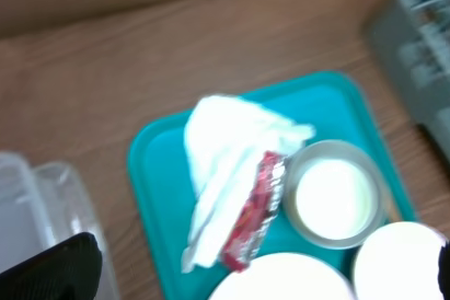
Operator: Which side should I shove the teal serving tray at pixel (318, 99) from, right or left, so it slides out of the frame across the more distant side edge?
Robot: right
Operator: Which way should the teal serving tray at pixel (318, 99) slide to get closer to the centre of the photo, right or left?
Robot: left
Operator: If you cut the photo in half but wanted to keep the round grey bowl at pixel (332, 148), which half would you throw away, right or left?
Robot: left
